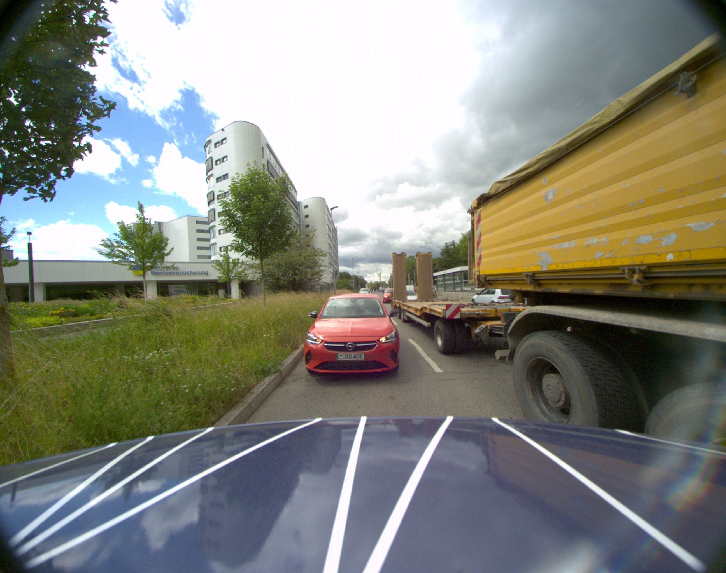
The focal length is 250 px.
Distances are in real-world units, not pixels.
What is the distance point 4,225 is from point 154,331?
16.8m

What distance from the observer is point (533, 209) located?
229 cm

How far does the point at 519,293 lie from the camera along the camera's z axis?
102 inches

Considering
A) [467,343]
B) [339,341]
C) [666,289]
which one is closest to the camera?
[666,289]

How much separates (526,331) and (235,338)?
18.5 ft

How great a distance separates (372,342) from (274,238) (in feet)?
27.4

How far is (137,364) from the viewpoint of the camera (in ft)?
13.5

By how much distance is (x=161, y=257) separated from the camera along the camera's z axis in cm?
1592

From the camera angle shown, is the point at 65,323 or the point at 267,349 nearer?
the point at 267,349

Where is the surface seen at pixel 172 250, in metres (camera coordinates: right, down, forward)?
(-12.84, -2.57, 17.02)

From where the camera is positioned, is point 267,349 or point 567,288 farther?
point 267,349

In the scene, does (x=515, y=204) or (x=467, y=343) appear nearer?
(x=515, y=204)

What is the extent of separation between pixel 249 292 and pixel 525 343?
47.5 m

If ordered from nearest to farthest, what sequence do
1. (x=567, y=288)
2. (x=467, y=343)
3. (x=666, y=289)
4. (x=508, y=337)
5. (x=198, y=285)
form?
(x=666, y=289) < (x=567, y=288) < (x=508, y=337) < (x=467, y=343) < (x=198, y=285)

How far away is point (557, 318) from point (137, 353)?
6.98m

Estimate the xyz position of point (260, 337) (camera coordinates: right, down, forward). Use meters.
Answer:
(-2.71, 1.25, 6.68)

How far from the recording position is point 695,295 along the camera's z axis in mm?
1202

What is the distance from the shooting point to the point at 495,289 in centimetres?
310

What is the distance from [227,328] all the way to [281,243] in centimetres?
634

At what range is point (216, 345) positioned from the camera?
5.59m

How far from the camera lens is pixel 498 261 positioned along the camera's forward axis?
291cm

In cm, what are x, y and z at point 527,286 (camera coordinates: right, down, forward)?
(153, -2, 239)

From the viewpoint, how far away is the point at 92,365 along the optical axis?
421cm
